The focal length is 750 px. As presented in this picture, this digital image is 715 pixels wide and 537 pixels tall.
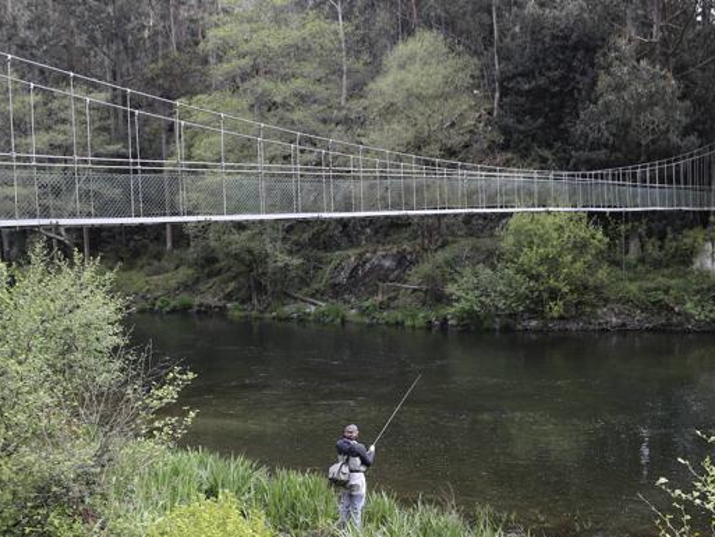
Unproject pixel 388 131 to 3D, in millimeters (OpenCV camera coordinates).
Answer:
(1068, -4755, 26251)

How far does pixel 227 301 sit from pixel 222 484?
22.6 metres

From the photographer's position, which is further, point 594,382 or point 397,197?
point 397,197

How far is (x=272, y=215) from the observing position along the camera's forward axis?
568 inches

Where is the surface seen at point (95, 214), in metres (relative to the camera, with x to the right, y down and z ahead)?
(-5.11, -1.06, 14.81)

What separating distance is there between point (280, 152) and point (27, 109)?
10230 mm

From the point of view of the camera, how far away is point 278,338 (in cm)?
2402

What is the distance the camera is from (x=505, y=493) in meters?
10.7

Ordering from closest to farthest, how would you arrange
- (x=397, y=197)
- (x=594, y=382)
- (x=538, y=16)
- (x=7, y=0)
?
(x=594, y=382) → (x=397, y=197) → (x=538, y=16) → (x=7, y=0)

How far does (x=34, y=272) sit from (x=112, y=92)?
84.9ft

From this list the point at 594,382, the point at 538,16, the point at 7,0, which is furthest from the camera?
the point at 7,0

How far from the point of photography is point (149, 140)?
35520 mm

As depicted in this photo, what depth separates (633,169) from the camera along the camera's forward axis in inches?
1029

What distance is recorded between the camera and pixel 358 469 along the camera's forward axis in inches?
307

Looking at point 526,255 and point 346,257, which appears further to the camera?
point 346,257

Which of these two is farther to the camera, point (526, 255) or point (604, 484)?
point (526, 255)

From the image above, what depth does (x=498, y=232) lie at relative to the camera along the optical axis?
2699 cm

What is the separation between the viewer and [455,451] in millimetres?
12505

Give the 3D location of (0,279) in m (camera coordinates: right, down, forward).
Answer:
(-5.28, 0.17, 11.27)

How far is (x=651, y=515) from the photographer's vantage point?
9.85 m

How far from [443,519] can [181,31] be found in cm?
3690

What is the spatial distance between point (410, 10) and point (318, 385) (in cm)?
2444

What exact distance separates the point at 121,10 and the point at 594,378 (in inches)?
1222
